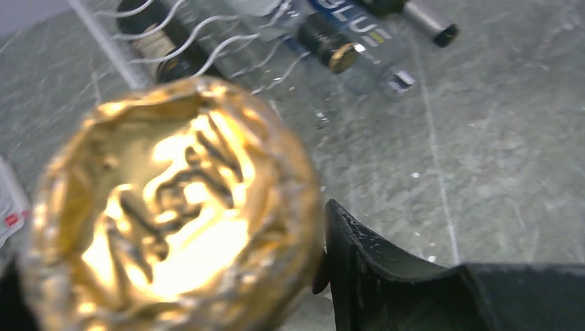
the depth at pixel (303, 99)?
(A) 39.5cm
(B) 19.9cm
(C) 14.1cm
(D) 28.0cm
A

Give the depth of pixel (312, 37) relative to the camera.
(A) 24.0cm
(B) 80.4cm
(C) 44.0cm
A

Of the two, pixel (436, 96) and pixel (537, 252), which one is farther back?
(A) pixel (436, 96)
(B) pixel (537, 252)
A

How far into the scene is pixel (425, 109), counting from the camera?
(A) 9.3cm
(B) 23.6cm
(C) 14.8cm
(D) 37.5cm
D

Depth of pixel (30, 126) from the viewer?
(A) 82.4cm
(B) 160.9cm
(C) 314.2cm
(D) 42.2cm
D

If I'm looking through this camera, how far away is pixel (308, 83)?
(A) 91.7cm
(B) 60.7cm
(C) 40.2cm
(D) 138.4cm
C

